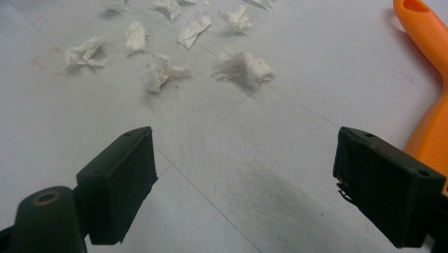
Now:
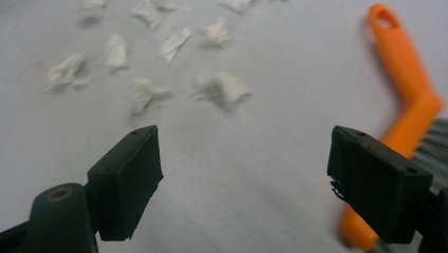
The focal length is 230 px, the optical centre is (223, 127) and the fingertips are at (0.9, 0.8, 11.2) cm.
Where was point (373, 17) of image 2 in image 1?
[398, 4]
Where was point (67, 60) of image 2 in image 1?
[85, 43]
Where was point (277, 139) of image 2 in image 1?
[305, 118]
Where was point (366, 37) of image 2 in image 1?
[392, 25]
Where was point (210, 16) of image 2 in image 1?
[231, 7]
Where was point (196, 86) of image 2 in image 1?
[216, 67]
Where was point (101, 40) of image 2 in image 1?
[121, 29]
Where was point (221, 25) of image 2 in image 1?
[242, 12]
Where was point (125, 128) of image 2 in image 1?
[139, 106]
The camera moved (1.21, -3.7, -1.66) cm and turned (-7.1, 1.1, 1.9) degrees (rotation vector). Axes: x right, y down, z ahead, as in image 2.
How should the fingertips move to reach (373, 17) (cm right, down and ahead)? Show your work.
Match in image 1: (398, 4)
Lens distortion: small
Without the rotation = (398, 4) rotated by (7.1, -1.1, -1.9) degrees = (400, -40)
Parallax in y = -40 - 17 = -57 px
Pixels from centre = -40 - 127 = -167 px
Depth = (focal length × move down - pixels from centre × move ahead) / parallax = (230 × (-3.7) - (-167) × (-1.66)) / (-57) = (-851 - 277.22) / (-57) = -1128.22 / (-57) = 19.8 cm
Right of the camera ≈ 13.1 cm
Down from the camera ≈ -9.6 cm
Offset = (right, down, depth) - fingertips = (13.1, -9.6, 19.8) - (0.9, 0.8, 11.2) = (12.2, -10.4, 8.6) cm
If I closed now, would that point be between the fingertips? no
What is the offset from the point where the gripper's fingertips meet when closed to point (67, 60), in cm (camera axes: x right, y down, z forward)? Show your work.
Match in image 1: (85, 43)
Lens distortion: small
Without the rotation = (85, 43) rotated by (7.1, -1.1, -1.9) degrees = (68, 13)
Parallax in y = 13 - 60 = -47 px
Pixels from centre = 13 - 127 = -114 px
Depth = (focal length × move down - pixels from centre × move ahead) / parallax = (230 × (-3.7) - (-114) × (-1.66)) / (-47) = (-851 - 189.24) / (-47) = -1040.24 / (-47) = 22.1 cm
Right of the camera = (x - centre x) × depth / focal length = (67 - 223) × 22.1 / 230 = -15.0 cm
Down from the camera = (y - centre y) × depth / focal length = (60 - 127) × 22.1 / 230 = -6.4 cm
Offset = (right, down, depth) - fingertips = (-15.0, -6.4, 22.1) - (0.9, 0.8, 11.2) = (-15.9, -7.2, 10.9) cm
If I closed now, would that point be between the fingertips? no
